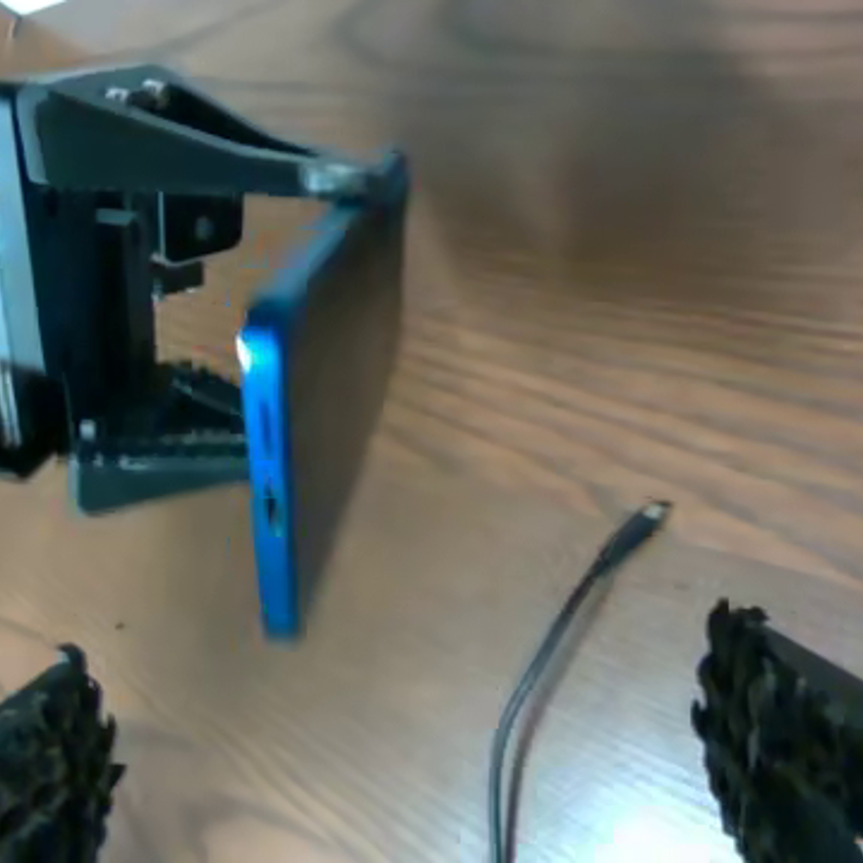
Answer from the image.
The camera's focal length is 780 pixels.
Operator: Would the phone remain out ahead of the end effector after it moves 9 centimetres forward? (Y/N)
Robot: N
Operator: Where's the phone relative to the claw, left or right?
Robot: Hmm, left.
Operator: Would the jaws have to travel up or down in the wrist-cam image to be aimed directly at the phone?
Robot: That's a move up.
